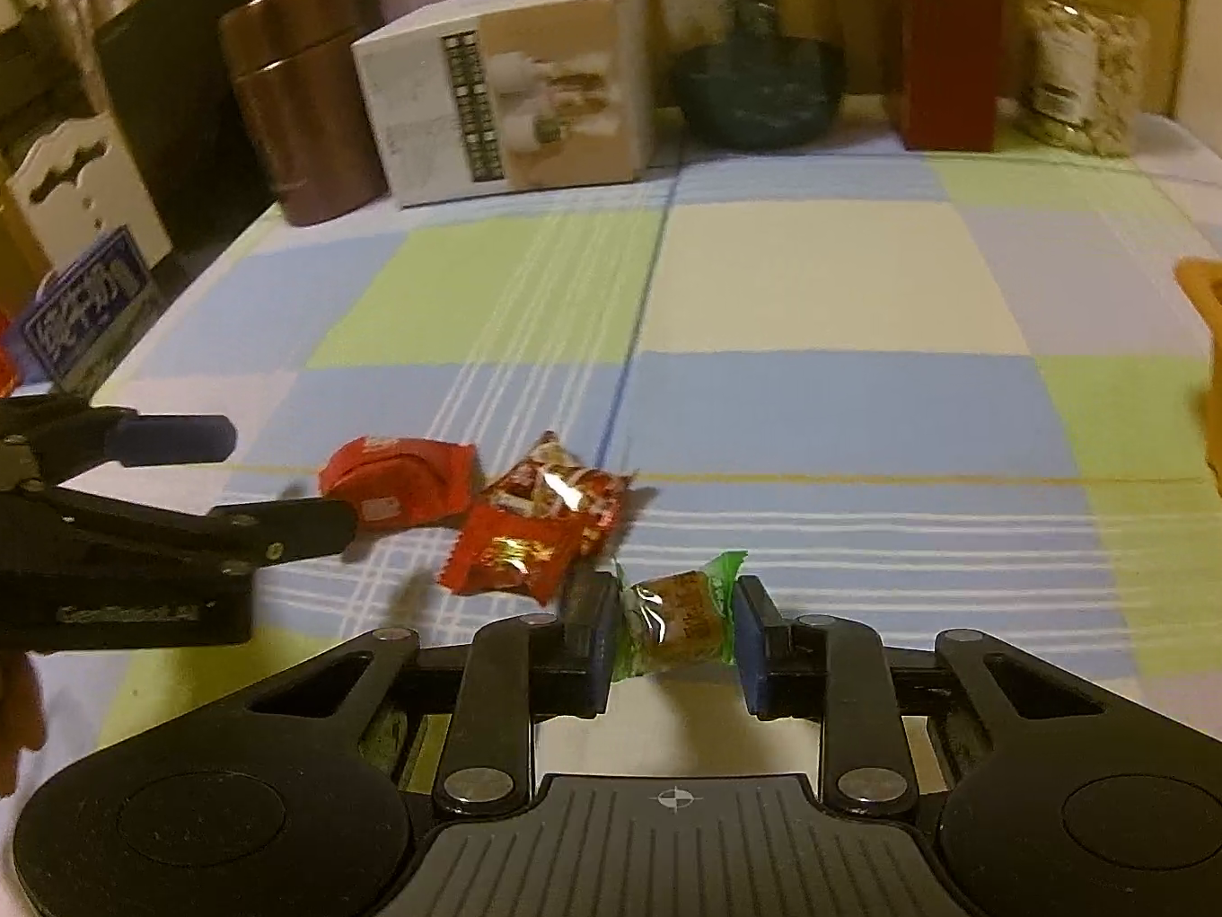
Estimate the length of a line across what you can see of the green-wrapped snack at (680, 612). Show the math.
Real size ≈ 1.9 cm
Endpoints: (675, 575), (687, 664)
Size in the image = sqrt((687 - 675)^2 + (664 - 575)^2) = 90 px
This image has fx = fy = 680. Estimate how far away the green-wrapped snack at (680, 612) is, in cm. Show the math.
Depth = focal length * real size / size in the image = 680 * 1.9 / 90 = 14.4 cm
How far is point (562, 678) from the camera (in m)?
0.089
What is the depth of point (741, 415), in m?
0.256
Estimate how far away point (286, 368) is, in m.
0.325
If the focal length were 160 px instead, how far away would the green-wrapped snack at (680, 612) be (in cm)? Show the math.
Depth = focal length * real size / size in the image = 160 * 1.9 / 90 = 3.4 cm
